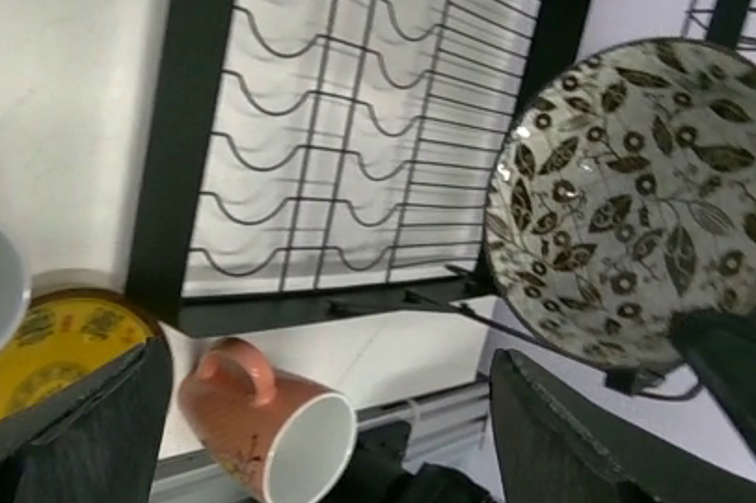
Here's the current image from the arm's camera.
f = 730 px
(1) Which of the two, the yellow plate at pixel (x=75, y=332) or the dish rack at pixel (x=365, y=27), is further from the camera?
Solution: The dish rack.
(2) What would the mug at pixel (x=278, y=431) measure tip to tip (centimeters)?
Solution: Roughly 11.9 centimeters.
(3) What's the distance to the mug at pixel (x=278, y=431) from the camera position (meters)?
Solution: Roughly 0.423 meters.
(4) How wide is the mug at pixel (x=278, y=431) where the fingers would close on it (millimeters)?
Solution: Roughly 72 millimeters.
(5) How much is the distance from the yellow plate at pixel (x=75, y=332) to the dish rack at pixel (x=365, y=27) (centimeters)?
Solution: Roughly 27.4 centimeters.
